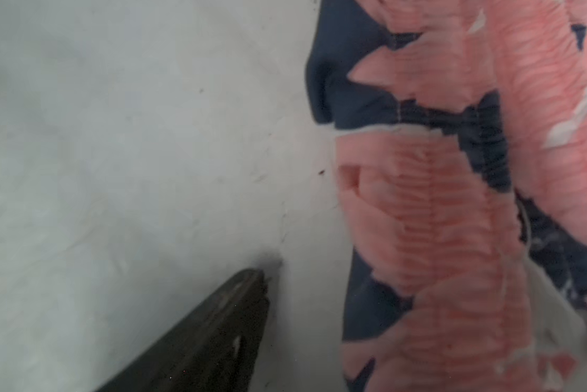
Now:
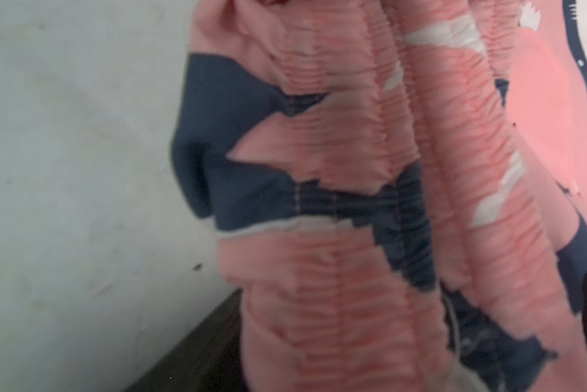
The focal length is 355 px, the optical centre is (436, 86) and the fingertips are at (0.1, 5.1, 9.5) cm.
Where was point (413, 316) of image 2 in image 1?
[491, 210]
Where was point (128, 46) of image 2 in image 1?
out of view
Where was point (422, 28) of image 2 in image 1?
out of view
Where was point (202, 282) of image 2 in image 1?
[324, 184]
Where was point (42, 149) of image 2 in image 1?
[220, 70]
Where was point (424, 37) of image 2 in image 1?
out of view
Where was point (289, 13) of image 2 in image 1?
out of view
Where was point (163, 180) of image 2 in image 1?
[297, 102]
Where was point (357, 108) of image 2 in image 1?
[446, 45]
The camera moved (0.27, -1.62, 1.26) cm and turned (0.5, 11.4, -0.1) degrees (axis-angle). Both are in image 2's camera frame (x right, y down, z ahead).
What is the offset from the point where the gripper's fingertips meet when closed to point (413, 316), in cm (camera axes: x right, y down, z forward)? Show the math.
Same point in image 1: (491, 210)
Lens distortion: small
Without the rotation = (491, 210) rotated by (-0.5, -11.4, 0.1) degrees = (420, 212)
Parallax in y = 212 - 316 = -104 px
Pixels from centre = 212 - 86 = 126 px
Depth = (focal length * move down - pixels from centre * move ahead) / parallax = (355 * (-1.62) - 126 * 1.26) / (-104) = (-575.1 - 158.76) / (-104) = -733.86 / (-104) = 7.1 cm
Right of the camera: about -0.5 cm
Down from the camera: about 4.3 cm
Offset = (right, down, depth) - fingertips = (-0.5, 4.3, 7.1) - (0.1, 5.1, 9.5) = (-0.6, -0.8, -2.4) cm
Is that point where the fingertips would close? no
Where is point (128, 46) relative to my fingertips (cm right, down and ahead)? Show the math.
Same point in image 1: out of view, so can't triangulate
Depth: about 8.8 cm
Right of the camera = (x - centre x) * depth / focal length = (128 - 436) * 8.8 / 355 = -7.6 cm
Down from the camera = (y - centre y) * depth / focal length = (46 - 86) * 8.8 / 355 = -1.0 cm
Offset = (right, down, depth) - fingertips = (-7.6, -1.0, 8.8) - (0.1, 5.1, 9.5) = (-7.7, -6.1, -0.7) cm
Is that point where the fingertips would close? no
